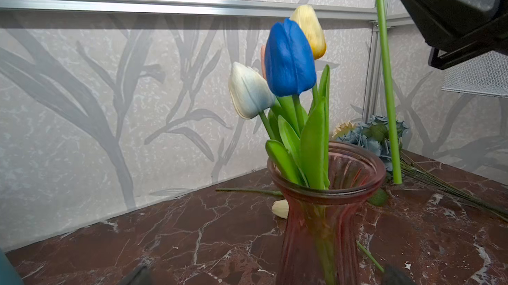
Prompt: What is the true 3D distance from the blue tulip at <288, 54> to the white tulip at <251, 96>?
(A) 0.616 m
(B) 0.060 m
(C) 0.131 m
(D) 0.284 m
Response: (B) 0.060 m

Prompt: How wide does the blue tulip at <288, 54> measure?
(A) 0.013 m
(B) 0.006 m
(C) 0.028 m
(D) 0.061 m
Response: (C) 0.028 m

